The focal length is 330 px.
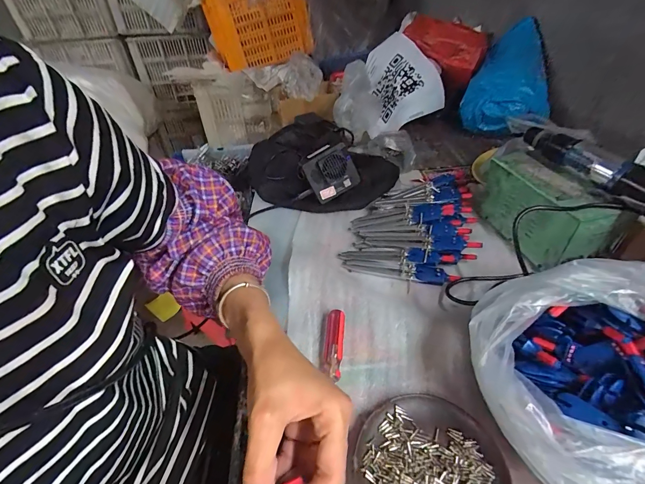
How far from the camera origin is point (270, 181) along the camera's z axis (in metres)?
0.561

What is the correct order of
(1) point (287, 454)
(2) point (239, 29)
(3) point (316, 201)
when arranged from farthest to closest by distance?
(2) point (239, 29) > (3) point (316, 201) > (1) point (287, 454)

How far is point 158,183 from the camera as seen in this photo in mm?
306

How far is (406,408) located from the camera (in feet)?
0.983

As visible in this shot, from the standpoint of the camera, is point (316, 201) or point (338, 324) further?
point (316, 201)

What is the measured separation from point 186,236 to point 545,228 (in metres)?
0.425

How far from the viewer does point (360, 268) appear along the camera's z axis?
0.453 metres

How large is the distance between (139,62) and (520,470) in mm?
1919

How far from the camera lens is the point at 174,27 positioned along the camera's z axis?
1.425 metres

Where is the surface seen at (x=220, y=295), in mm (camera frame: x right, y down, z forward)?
(-99, 52, 319)

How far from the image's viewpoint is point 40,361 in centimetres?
19.4

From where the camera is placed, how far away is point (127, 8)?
1.403 meters

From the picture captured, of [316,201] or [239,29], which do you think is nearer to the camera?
[316,201]

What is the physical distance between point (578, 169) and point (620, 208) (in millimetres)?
68

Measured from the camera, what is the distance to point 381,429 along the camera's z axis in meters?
0.291

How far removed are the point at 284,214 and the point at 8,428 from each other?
16.03 inches

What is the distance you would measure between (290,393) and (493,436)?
0.185 meters

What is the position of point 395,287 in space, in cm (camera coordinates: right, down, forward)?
(9.6, 6.0, 43.3)

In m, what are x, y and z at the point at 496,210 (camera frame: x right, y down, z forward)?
(0.257, -0.047, 0.486)

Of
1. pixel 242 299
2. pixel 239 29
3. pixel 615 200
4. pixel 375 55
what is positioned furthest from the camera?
pixel 239 29

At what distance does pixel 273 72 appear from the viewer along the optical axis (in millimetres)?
1166

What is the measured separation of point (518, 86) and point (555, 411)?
2.073 feet

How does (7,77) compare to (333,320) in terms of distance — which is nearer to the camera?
(7,77)
